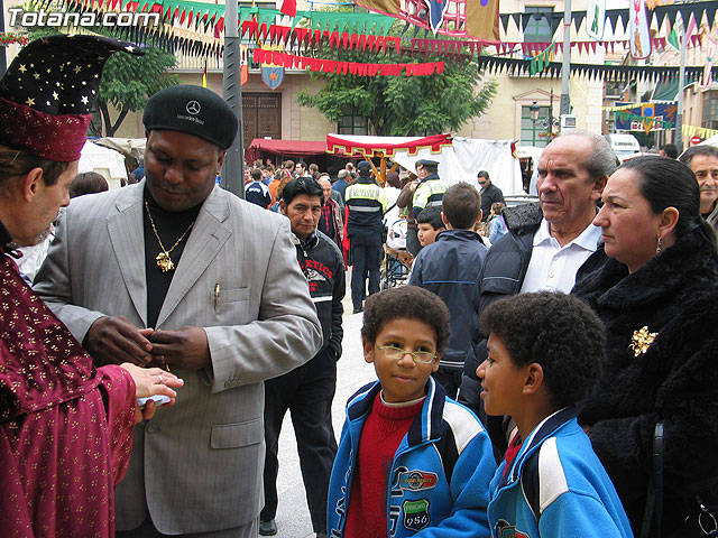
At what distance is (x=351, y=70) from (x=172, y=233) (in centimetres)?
1842

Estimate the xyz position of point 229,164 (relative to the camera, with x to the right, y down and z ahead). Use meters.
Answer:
(-1.09, -0.88, 6.28)

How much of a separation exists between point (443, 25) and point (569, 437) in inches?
540

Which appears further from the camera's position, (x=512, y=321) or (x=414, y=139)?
(x=414, y=139)

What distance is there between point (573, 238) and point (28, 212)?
2340mm

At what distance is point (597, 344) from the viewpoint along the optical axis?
85.4 inches

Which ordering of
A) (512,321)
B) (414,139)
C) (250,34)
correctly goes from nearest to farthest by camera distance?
(512,321) < (250,34) < (414,139)

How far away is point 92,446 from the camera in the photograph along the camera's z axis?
1.75 meters

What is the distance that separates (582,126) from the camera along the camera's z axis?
132 feet

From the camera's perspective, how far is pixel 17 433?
162cm

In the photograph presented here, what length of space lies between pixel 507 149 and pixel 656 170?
73.9 ft

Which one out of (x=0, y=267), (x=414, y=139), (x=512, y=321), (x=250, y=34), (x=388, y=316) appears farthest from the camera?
(x=414, y=139)

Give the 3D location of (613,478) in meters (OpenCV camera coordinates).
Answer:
(0.76, 0.62, 2.22)

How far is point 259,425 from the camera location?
102 inches

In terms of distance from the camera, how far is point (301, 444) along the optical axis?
4328mm

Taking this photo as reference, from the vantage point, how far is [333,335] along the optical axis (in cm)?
465

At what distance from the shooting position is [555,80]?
39750 millimetres

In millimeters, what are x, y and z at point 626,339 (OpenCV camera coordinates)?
(847, 222, 2361)

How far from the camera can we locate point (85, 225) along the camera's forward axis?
250 cm

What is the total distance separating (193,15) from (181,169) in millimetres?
10790

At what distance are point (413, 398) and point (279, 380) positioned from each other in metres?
1.75

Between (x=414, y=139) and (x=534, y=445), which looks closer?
(x=534, y=445)

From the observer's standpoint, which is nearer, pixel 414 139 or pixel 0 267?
pixel 0 267
